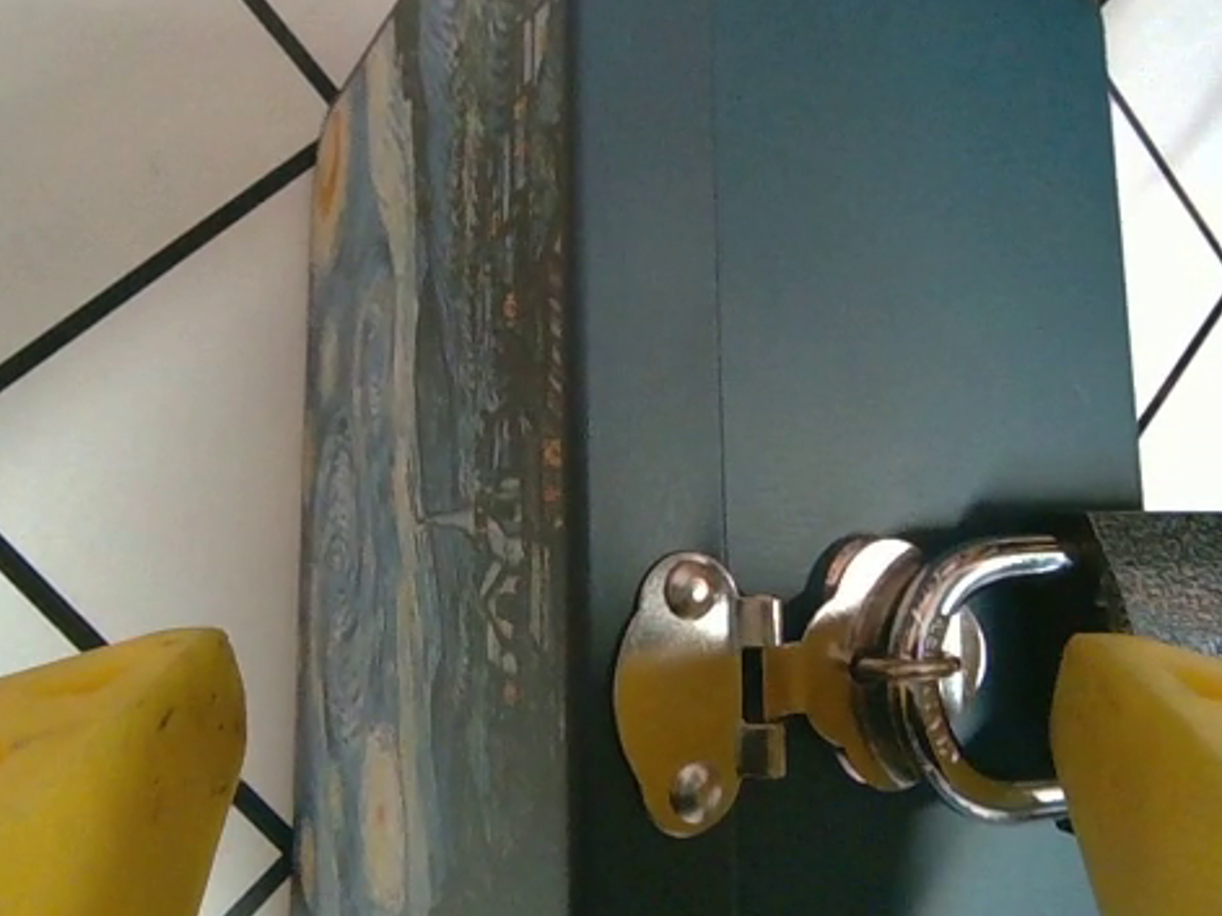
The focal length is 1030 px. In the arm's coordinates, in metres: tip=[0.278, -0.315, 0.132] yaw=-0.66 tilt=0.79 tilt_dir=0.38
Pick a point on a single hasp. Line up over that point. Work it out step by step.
Single hasp: at (704, 694)
Spot straight below the gripper: (648, 683)
Offset right in the image ≈ 0.000 m
Offset up in the image ≈ 0.001 m
Image right, in the arm's axes = (cos(yaw), sin(yaw)) = (cos(-0.66), sin(-0.66)) = (0.790, -0.613)
Image up, in the arm's axes = (-sin(yaw), cos(yaw)) = (0.613, 0.790)
Move = offset right × image right + offset up × image up = 0.000 × (0.790, -0.613) + 0.001 × (0.613, 0.790) = (0.001, 0.001) m
Goal = tip + move = (0.278, -0.315) + (0.001, 0.001) = (0.279, -0.314) m
Length of the move = √(0.001² + 0.001²) = 0.001 m
Lined up already (within 0.02 m)? 0.001 < 0.02, so yes
